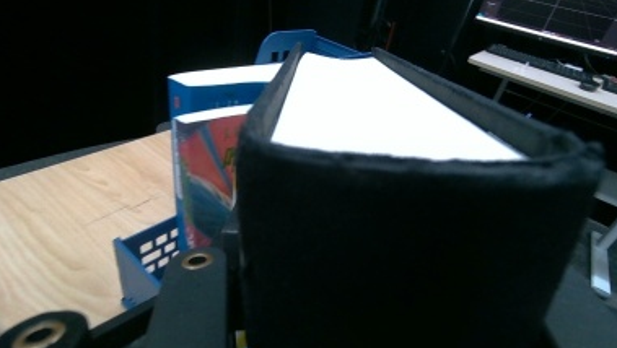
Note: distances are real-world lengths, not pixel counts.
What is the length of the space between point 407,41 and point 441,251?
1989 millimetres

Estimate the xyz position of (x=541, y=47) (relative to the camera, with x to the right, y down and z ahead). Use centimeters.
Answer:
(108.7, -59.0, 161.0)

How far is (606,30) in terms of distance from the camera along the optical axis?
1.46m

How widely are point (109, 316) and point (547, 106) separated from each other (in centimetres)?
196.0

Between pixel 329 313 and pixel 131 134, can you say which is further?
pixel 131 134

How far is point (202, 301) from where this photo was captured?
2.78 inches

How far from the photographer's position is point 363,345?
0.06m

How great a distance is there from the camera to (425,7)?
171.7 centimetres

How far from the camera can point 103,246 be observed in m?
0.45

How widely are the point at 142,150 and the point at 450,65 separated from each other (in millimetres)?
1434

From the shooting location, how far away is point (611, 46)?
147.8cm

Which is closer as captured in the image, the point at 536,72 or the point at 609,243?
the point at 536,72

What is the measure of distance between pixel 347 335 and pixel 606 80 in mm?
1919

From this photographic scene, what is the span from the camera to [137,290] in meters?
0.34

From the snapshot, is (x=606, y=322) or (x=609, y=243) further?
(x=609, y=243)

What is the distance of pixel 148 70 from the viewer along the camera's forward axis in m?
1.43

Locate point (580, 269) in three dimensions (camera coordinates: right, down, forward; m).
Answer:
(1.240, 0.434, 1.574)

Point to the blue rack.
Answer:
[147, 259]
